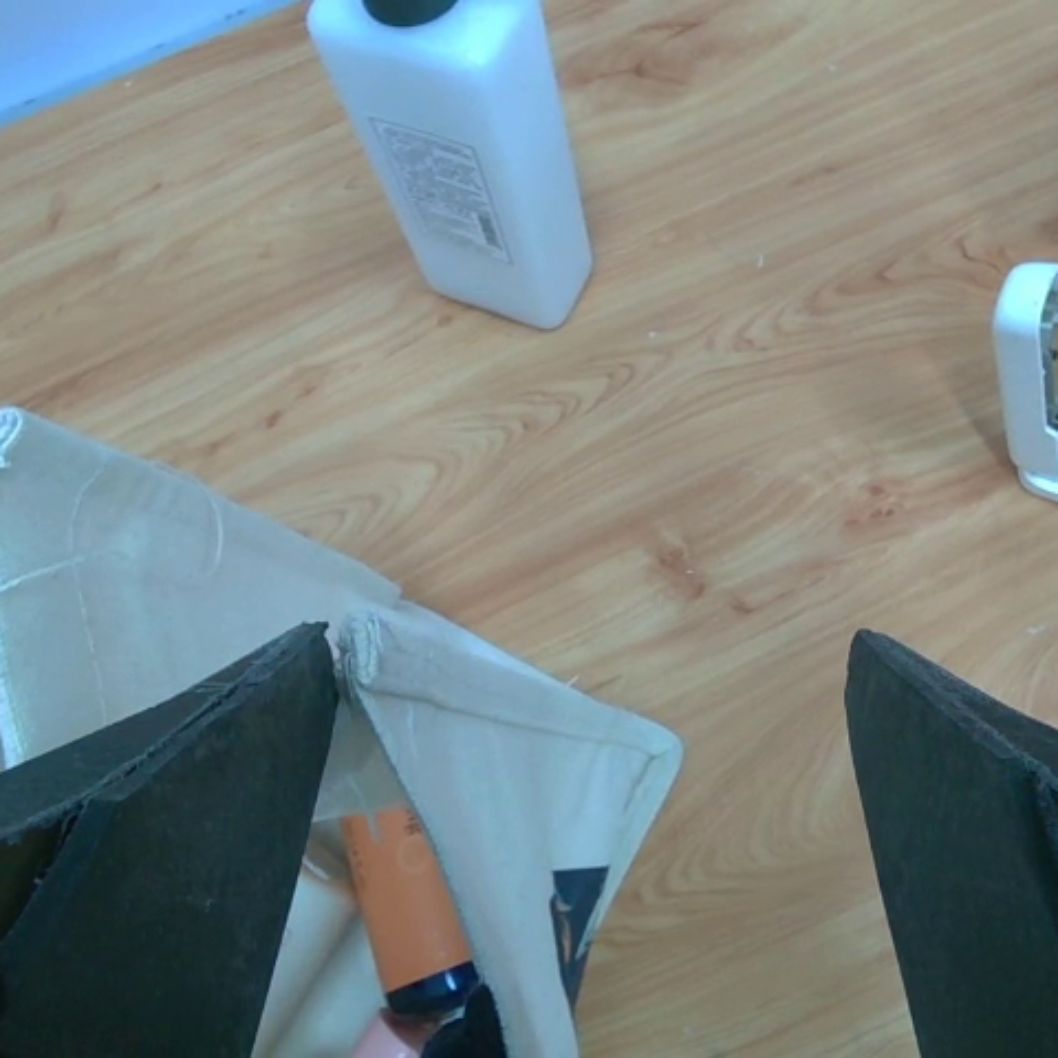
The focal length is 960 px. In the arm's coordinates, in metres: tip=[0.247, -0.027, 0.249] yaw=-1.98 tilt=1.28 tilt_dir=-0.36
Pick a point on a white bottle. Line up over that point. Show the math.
White bottle: pixel (439, 65)
Where the gripper would land: (682, 813)
Error right in the picture ≈ -0.065 m
Error up in the picture ≈ 0.223 m
Picture right, in the arm's axes = (cos(yaw), sin(yaw)) = (cos(-1.98), sin(-1.98)) = (-0.398, -0.917)
Picture up, in the arm's axes = (-sin(yaw), cos(yaw)) = (0.917, -0.398)
Move = error right × picture right + error up × picture up = -0.065 × (-0.398, -0.917) + 0.223 × (0.917, -0.398) = (0.230, -0.029) m
Goal = tip + move = (0.247, -0.027) + (0.230, -0.029) = (0.477, -0.056) m
Distance to move = √(0.230² + (-0.029)²) = 0.232 m
Already lined up (within 0.02 m)? 0.232 ≥ 0.02, so no
